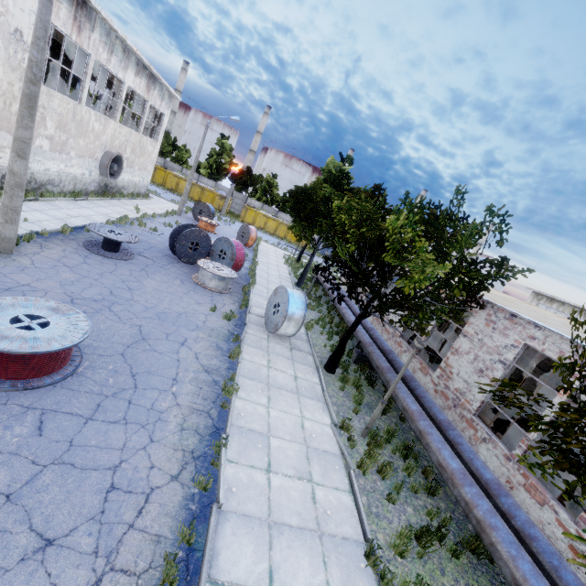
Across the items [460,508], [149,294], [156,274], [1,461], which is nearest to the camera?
[1,461]

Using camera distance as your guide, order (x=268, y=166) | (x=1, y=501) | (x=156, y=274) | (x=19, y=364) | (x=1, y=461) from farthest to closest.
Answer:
1. (x=268, y=166)
2. (x=156, y=274)
3. (x=19, y=364)
4. (x=1, y=461)
5. (x=1, y=501)

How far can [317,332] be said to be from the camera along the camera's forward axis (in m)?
15.0

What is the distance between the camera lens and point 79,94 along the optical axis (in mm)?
16516

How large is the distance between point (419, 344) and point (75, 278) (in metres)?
11.1

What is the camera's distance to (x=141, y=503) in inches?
183

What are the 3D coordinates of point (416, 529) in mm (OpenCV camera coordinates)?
(2581, 4960, 6141)

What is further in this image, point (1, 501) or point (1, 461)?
point (1, 461)

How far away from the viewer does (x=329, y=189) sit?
34.4 feet

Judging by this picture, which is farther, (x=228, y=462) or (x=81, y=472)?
(x=228, y=462)

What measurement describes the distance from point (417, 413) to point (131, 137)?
27.3 metres

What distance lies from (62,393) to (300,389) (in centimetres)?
621

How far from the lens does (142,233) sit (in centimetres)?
1791

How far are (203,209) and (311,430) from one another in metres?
26.3

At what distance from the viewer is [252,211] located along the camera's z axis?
45.2m

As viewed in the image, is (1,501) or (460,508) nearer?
(1,501)

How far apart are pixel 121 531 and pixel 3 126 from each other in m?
17.0

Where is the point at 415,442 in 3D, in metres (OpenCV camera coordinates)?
(3.64, 4.46, 8.73)

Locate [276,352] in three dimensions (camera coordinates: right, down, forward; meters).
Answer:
(-0.61, 2.29, 11.16)

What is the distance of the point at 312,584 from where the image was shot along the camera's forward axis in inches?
182

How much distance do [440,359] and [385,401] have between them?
8608mm

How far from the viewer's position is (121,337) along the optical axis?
814cm

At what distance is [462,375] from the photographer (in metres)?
11.6
